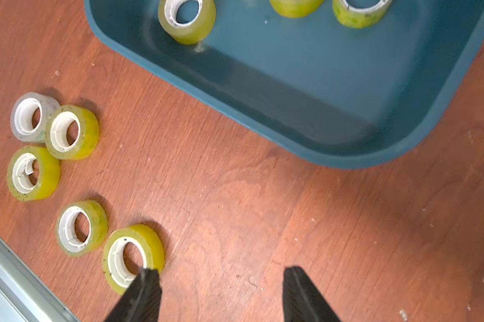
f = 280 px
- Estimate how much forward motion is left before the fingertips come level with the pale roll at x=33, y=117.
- 7.9 in
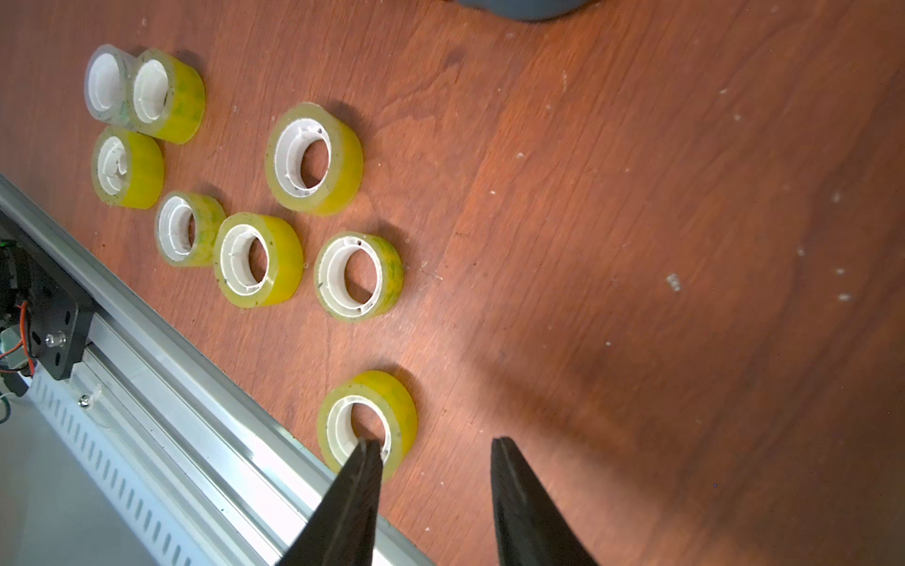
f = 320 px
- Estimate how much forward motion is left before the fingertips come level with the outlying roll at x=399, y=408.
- 1.7 in
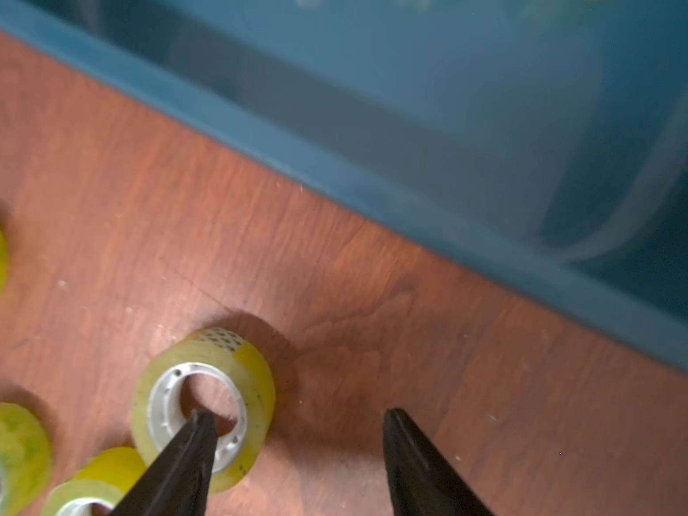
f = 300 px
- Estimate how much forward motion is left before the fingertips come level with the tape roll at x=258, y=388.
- 0.4 in
